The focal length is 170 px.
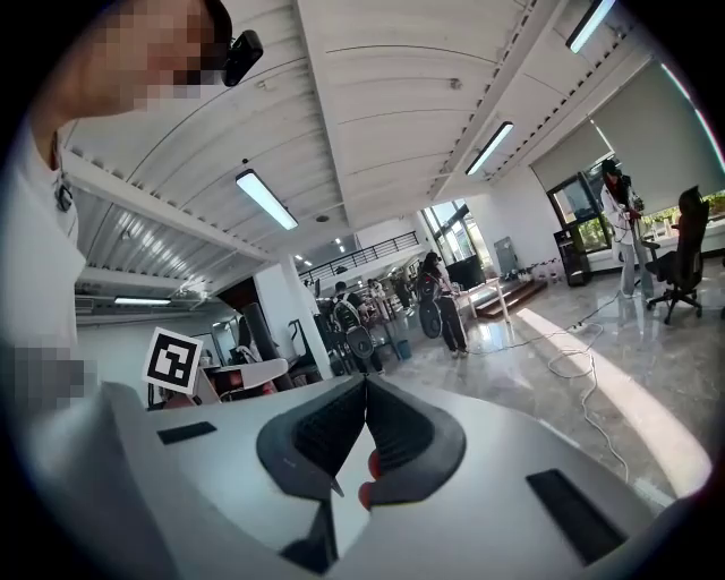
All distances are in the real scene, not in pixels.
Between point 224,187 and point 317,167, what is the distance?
109.9 centimetres

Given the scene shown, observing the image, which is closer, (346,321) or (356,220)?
(346,321)

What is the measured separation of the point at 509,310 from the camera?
266.6 centimetres

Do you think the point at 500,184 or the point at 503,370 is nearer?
the point at 503,370

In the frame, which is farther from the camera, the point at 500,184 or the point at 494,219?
the point at 494,219

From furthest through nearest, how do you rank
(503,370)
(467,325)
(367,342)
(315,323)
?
(315,323)
(467,325)
(367,342)
(503,370)

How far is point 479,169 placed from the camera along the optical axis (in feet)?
9.285

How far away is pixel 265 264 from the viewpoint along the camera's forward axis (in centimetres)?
332.5

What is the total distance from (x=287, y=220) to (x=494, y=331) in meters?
3.414

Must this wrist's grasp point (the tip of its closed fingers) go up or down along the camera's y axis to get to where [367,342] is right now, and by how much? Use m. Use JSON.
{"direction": "down", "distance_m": 0.673}

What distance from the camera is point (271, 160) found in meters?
1.388

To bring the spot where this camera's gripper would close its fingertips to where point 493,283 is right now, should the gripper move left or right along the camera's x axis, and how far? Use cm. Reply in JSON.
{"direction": "right", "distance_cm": 195.5}

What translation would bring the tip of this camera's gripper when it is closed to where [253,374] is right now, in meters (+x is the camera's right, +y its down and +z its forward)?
(-0.145, 0.058, 0.084)

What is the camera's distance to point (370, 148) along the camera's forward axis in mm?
1759

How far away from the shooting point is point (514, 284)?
3337 millimetres

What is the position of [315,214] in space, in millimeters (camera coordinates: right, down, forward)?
(-829, -1229, 2550)

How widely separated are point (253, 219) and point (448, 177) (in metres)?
3.316

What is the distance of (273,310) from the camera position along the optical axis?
3.572 metres

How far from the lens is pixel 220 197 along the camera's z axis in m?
1.480

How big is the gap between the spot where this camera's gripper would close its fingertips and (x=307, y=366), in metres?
3.921

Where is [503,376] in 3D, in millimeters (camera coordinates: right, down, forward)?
(1325, 831, 1301)

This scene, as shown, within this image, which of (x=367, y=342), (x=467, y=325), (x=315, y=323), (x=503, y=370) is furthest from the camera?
(x=315, y=323)

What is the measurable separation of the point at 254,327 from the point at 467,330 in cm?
330.4

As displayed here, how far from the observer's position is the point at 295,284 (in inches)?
128.17

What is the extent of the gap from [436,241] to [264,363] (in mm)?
6603

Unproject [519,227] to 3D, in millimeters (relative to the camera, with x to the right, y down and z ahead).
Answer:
(3676, -1551, 3185)

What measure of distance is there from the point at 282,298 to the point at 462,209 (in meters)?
5.712
